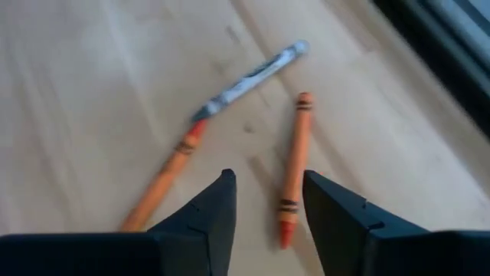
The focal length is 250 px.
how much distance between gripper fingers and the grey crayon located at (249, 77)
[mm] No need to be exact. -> 79
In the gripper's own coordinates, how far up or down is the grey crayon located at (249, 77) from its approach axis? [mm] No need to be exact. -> 36 up
